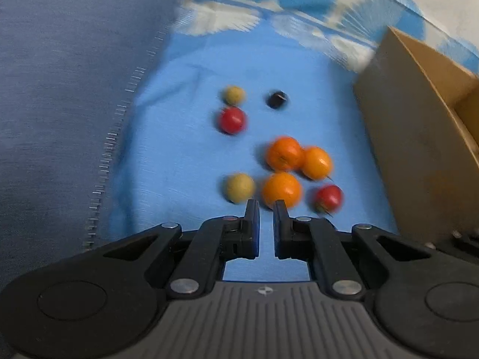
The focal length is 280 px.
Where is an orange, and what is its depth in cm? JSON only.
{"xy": [281, 189], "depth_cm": 25.6}
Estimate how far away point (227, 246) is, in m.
0.096
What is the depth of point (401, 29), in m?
0.607
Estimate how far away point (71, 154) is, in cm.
13.6
